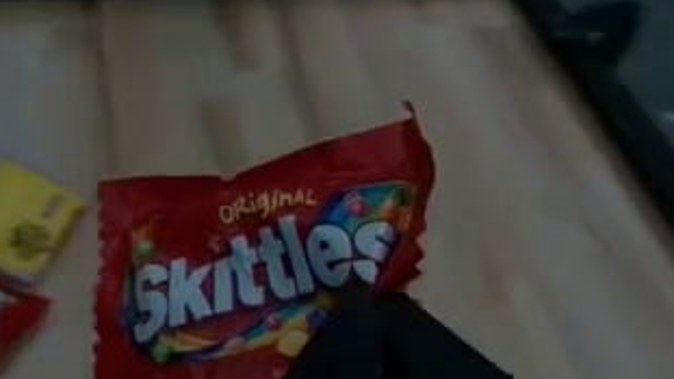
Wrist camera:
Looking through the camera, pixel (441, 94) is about 22.9 inches away.
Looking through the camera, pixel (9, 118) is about 18.9 inches away.
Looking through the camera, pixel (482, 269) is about 18.5 inches away.
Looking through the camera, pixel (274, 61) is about 22.4 inches away.
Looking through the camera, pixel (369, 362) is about 3.1 inches away.
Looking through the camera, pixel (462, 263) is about 18.6 inches away.
